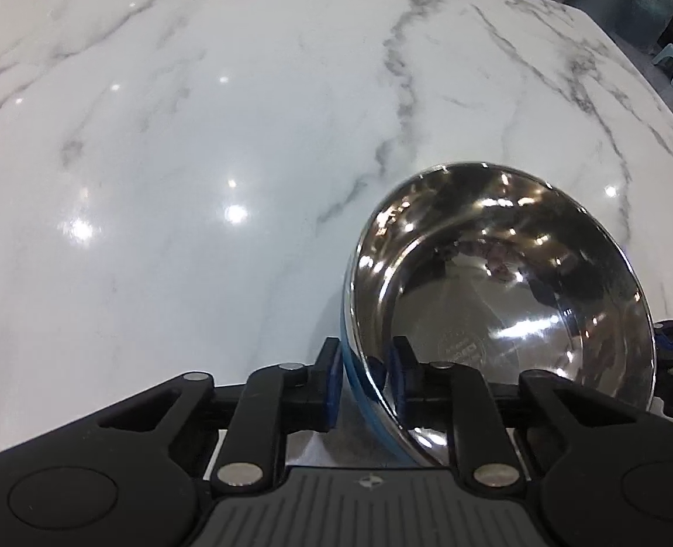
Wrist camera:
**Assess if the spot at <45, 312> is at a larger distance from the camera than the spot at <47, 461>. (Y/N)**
Y

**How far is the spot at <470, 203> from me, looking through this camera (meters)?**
It's 0.186 metres away.

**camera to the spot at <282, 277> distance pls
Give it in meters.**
Roughly 0.191 metres from the viewpoint.

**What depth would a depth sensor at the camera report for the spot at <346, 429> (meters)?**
The camera is 0.166 metres from the spot at <346, 429>.

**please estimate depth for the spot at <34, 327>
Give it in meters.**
0.154 metres from the camera.

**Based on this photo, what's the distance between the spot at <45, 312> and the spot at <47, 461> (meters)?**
Roughly 0.127 metres in a straight line.

